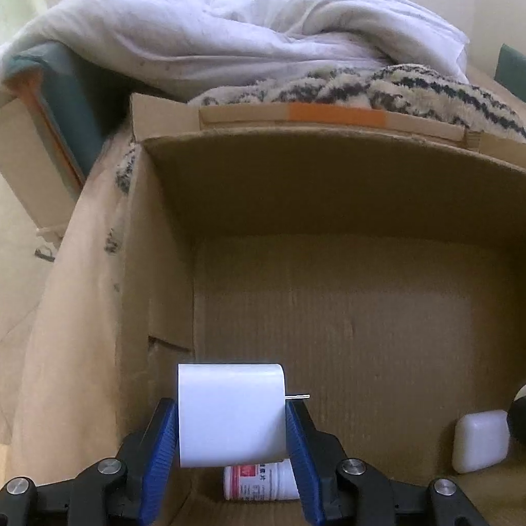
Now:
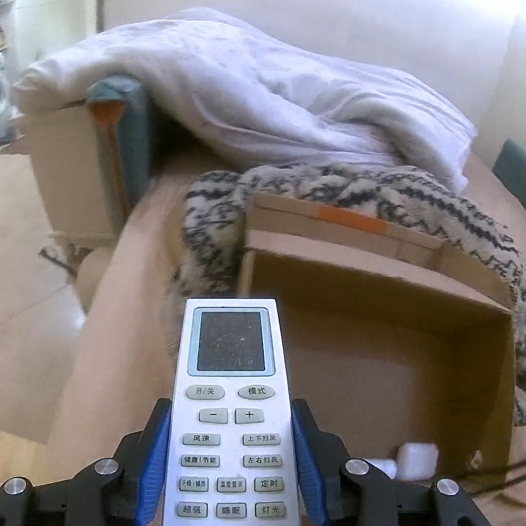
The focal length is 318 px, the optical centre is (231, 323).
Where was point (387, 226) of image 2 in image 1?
[388, 117]
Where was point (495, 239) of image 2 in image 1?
[524, 130]
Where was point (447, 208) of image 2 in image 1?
[458, 95]
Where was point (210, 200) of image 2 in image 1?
hidden
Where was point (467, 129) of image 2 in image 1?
[457, 34]
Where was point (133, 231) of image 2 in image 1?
[85, 200]
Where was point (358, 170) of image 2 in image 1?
[336, 67]
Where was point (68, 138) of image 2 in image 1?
[21, 130]
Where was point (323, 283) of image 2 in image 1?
[291, 179]
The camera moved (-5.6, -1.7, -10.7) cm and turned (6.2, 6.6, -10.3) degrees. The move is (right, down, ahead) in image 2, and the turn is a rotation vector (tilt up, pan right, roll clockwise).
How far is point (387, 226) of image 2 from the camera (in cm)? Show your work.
In image 1: (388, 117)
Lens distortion: too large to triangulate
Estimated depth ≈ 38.8 cm
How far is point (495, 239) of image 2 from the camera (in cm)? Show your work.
In image 1: (524, 130)
Lens distortion: too large to triangulate
Estimated depth ≈ 41.9 cm
